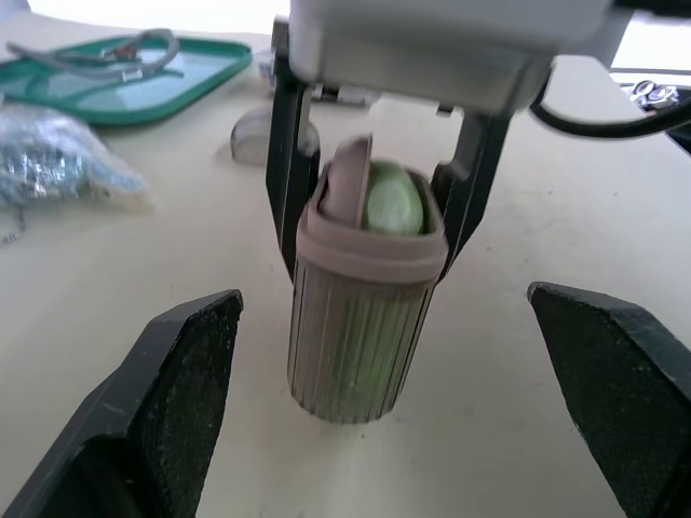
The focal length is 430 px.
I'd like to know which is nearer the camera: the spot at pixel (631, 475) or the spot at pixel (408, 346).
Answer:
The spot at pixel (631, 475).
the soap case at (361, 324) further than 6 centimetres from cam
Return a boolean.
Answer:
True
Work out which of the spot at pixel (594, 207) and the spot at pixel (306, 132) is closer to the camera.
Answer:
The spot at pixel (306, 132).
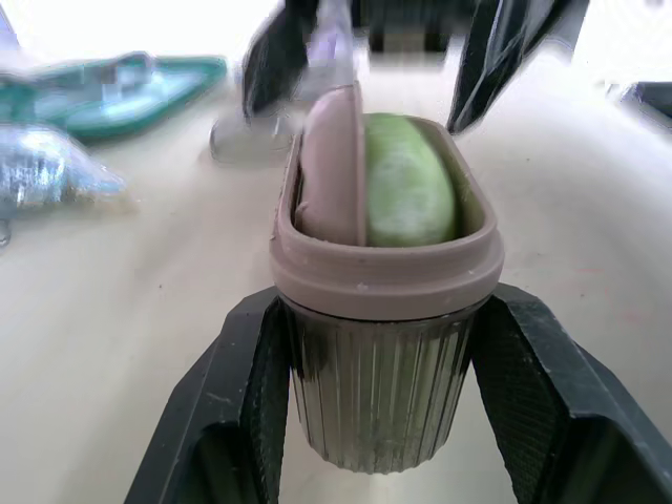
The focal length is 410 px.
I'd like to know which is nearer the camera: the spot at pixel (272, 295) or the spot at pixel (546, 148).
Answer:
The spot at pixel (272, 295).
the green soap bar at (407, 194) further than 3.5 centimetres from cam
Return a boolean.
Answer:
True
Work out which of the spot at pixel (326, 219) and the spot at pixel (149, 133) is closer to the camera.
Answer:
The spot at pixel (326, 219).
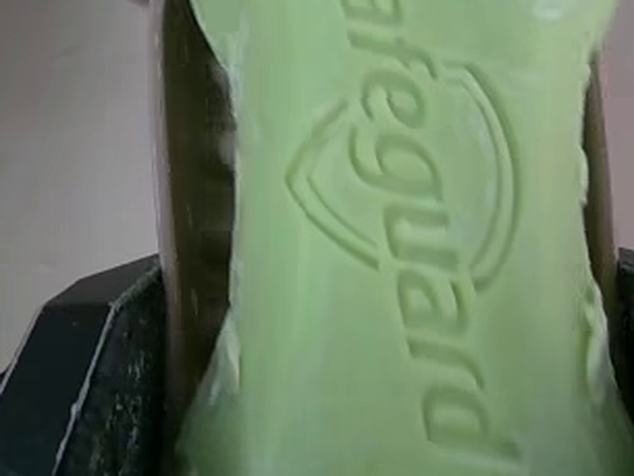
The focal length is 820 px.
the spot at pixel (173, 418) further than 4 centimetres from cam
Return a boolean.
Answer:
True
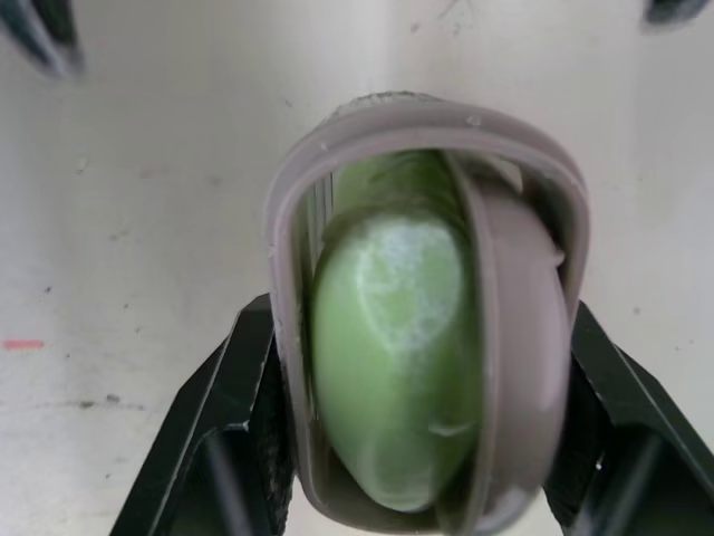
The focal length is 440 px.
the spot at pixel (576, 321) further than 16 centimetres from cam
Return a boolean.
Answer:
False
